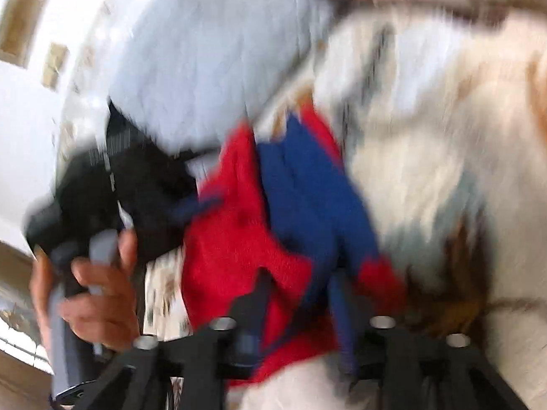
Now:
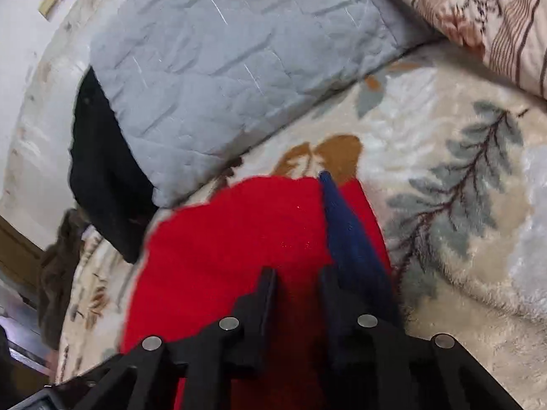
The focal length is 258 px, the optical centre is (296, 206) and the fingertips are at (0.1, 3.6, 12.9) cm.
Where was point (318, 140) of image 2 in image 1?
[292, 93]
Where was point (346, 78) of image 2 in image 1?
[303, 48]
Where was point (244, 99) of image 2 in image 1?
[239, 89]
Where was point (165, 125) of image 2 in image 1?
[188, 126]
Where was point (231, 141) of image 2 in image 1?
[239, 118]
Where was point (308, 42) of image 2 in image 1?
[267, 35]
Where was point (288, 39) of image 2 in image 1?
[253, 38]
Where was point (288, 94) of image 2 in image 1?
[266, 74]
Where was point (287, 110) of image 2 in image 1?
[269, 84]
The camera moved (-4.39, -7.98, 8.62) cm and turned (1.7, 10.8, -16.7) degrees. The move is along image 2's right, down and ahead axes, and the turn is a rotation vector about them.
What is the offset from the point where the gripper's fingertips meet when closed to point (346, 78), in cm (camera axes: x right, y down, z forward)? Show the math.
Match in image 1: (303, 48)
Lens distortion: too large to triangulate
Depth: about 26.4 cm
Right of the camera: about 5.8 cm
Down from the camera: about -14.6 cm
From the fingertips = (right, down, depth) - fingertips = (5.8, -14.6, 26.4) - (0.1, 3.6, 12.9) = (5.7, -18.2, 13.5) cm
Between the fingers? no
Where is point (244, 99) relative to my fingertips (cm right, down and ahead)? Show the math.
Match in image 1: (239, 89)
Lens distortion: too large to triangulate
Depth: about 26.9 cm
Right of the camera: about -5.9 cm
Down from the camera: about -12.1 cm
From the fingertips = (right, down, depth) - fingertips = (-5.9, -12.1, 26.9) - (0.1, 3.6, 12.9) = (-6.0, -15.7, 14.0) cm
Between the fingers? no
